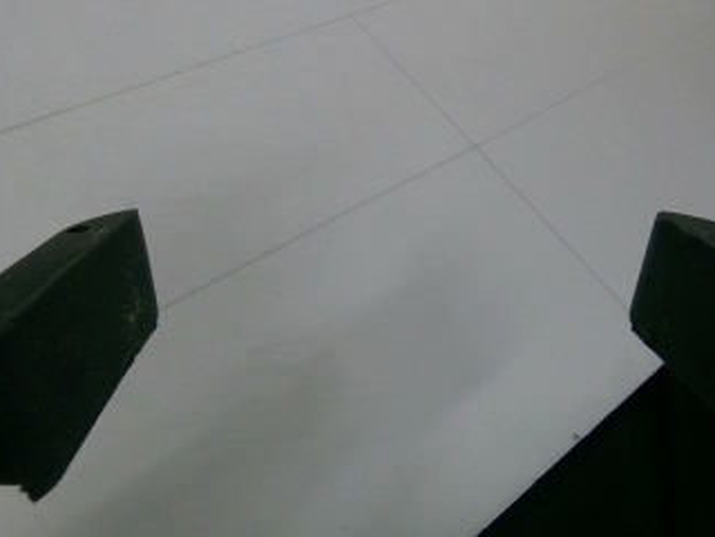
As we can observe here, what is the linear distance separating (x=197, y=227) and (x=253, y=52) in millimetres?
91

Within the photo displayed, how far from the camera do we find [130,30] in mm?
209

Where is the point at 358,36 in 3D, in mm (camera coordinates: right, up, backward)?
(1, 108, -226)

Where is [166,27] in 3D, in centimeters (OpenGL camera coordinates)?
(-8.4, 10.6, -21.3)

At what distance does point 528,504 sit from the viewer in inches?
5.57

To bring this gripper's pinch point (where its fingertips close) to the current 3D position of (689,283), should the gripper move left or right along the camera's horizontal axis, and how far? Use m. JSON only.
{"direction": "right", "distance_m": 0.047}

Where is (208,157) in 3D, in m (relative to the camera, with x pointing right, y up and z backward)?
(-0.056, 0.042, -0.184)

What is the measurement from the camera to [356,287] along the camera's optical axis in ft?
0.548

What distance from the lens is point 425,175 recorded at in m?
0.193

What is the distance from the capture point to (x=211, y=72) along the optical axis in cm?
20.4

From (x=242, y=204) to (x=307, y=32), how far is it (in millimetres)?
99

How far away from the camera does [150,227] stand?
0.168 meters

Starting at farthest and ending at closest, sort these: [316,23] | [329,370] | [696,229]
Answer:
[316,23] → [329,370] → [696,229]

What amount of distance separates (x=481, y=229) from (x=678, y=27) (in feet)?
0.621

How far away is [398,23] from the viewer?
234 millimetres

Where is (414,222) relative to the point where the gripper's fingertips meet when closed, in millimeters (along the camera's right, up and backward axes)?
(16, 13, -75)

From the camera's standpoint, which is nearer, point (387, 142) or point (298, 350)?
point (298, 350)

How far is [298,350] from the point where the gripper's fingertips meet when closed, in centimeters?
6.1

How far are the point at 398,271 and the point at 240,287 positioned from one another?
5.5 cm

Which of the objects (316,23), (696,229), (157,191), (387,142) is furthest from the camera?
(316,23)

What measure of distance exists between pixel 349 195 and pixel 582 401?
10.8cm

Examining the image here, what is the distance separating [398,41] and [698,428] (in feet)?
0.651

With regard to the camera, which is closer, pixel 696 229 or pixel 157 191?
pixel 696 229

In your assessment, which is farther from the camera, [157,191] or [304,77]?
[304,77]

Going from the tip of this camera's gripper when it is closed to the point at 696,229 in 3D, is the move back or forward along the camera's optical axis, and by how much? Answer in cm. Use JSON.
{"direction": "back", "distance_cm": 3.1}

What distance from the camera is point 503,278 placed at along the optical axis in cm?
17.6

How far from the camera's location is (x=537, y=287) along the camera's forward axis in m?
0.176
